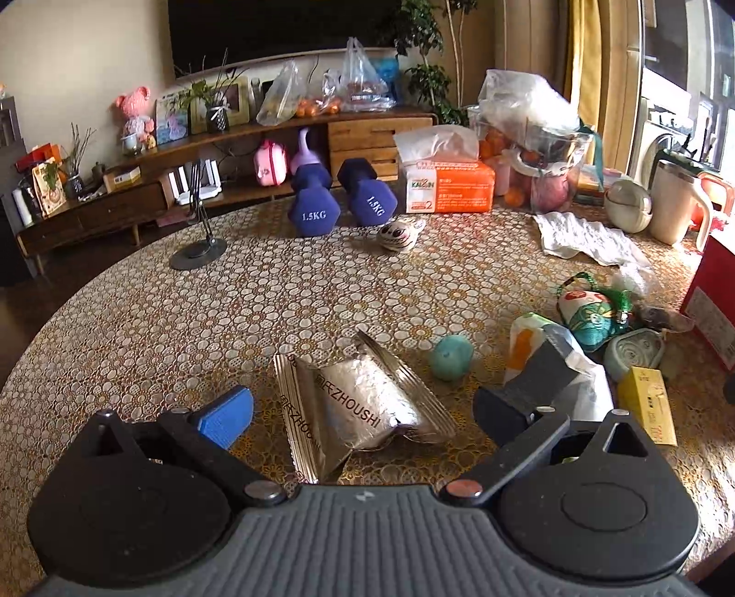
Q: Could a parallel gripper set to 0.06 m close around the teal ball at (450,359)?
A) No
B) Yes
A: B) Yes
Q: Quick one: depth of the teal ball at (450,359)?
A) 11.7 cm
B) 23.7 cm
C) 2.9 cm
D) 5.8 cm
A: B) 23.7 cm
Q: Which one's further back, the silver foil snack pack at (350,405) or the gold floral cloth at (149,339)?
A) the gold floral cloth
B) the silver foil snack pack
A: A) the gold floral cloth
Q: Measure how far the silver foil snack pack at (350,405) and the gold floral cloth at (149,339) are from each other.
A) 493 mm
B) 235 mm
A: B) 235 mm
